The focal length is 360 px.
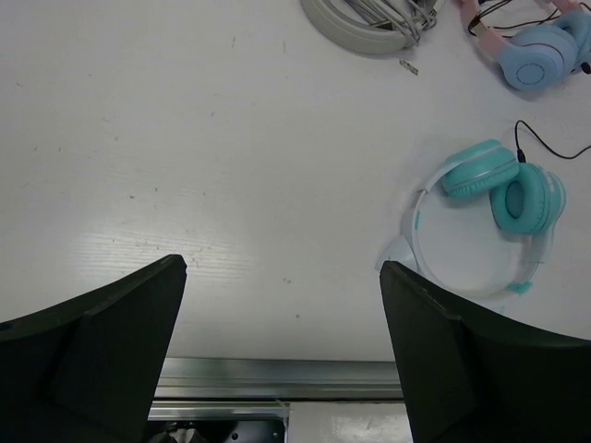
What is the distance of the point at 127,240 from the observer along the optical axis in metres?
0.377

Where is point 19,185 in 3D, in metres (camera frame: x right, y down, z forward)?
(-0.280, -0.040, 0.365)

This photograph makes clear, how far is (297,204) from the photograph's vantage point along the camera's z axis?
42.3 centimetres

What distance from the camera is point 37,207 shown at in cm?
36.4

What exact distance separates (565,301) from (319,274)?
33.6 centimetres

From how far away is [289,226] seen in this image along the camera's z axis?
41.5 centimetres

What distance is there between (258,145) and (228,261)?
0.460 ft

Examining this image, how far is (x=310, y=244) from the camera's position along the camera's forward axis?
0.416 meters

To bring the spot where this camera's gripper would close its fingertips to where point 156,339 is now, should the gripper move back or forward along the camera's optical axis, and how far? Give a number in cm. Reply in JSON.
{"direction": "back", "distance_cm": 2.6}

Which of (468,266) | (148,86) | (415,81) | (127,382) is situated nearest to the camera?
(127,382)

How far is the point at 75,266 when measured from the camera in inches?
14.22

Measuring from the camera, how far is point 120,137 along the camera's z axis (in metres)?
0.395

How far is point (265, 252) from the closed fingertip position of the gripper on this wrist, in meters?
0.256

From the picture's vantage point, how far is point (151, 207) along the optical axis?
15.27 inches

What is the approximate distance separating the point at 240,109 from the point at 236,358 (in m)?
0.282

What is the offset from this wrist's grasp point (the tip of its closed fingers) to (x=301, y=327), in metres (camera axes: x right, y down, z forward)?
(0.013, 0.095, 0.246)

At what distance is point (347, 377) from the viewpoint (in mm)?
395

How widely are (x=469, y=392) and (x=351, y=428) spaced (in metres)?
0.355

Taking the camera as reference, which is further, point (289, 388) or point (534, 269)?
point (534, 269)

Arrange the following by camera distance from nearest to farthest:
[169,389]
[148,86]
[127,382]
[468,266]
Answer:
1. [127,382]
2. [169,389]
3. [148,86]
4. [468,266]

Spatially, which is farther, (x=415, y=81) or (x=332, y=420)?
(x=415, y=81)

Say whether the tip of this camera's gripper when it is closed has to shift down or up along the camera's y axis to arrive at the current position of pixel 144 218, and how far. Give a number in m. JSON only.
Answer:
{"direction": "up", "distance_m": 0.024}

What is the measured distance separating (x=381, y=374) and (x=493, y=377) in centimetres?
36.9

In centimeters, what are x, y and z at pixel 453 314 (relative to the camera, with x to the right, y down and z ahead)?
(3.8, 2.2, 8.8)

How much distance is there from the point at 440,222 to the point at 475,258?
6.3 centimetres

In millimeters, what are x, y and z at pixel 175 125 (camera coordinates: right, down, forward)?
(-136, -113, 411)
